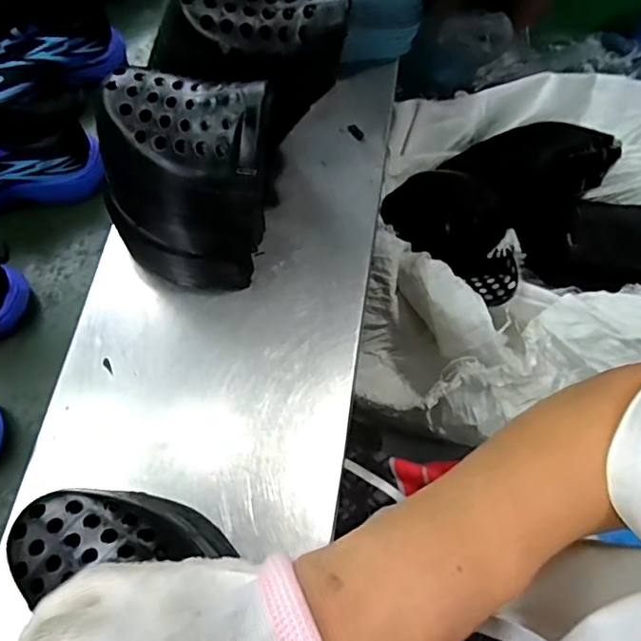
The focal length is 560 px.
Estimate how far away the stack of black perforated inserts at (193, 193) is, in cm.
42.5
